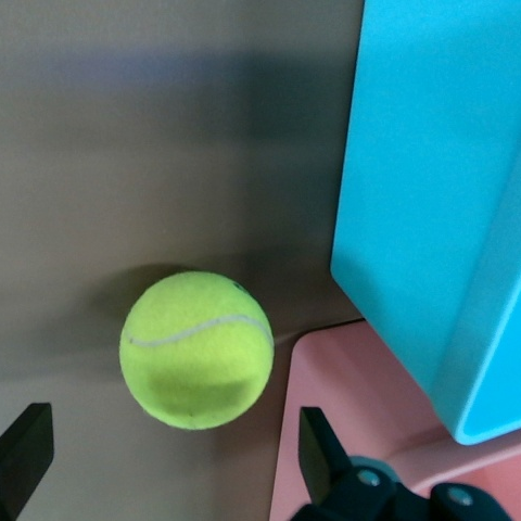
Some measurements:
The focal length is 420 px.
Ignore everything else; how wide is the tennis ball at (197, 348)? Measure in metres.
0.063 metres
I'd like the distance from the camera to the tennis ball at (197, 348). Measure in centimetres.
15.8 centimetres
